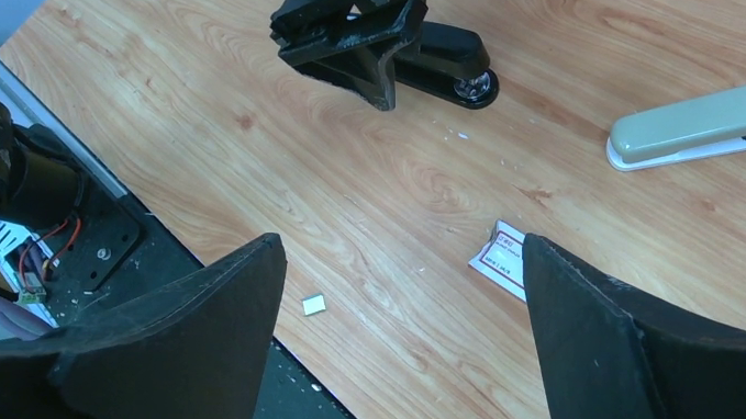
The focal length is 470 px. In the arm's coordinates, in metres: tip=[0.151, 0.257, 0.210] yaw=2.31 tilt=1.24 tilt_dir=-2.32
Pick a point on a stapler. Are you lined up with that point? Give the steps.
Stapler: at (720, 123)
Going straight down, the gripper lands at: (463, 312)
Offset right in the image ≈ 0.168 m
Offset up in the image ≈ 0.104 m
Image right, in the arm's axes = (cos(yaw), sin(yaw)) = (cos(2.31), sin(2.31)) = (-0.674, 0.739)
Image up, in the arm's axes = (-sin(yaw), cos(yaw)) = (-0.739, -0.674)
Move = offset right * image right + offset up * image up = 0.168 * (-0.674, 0.739) + 0.104 * (-0.739, -0.674) = (-0.190, 0.054) m
Target = tip + move = (0.151, 0.257) + (-0.190, 0.054) = (-0.039, 0.311) m
Length of the move = sqrt((-0.190)^2 + 0.054^2) = 0.198 m
Lined up (within 0.02 m)? 0.198 >= 0.02, so no
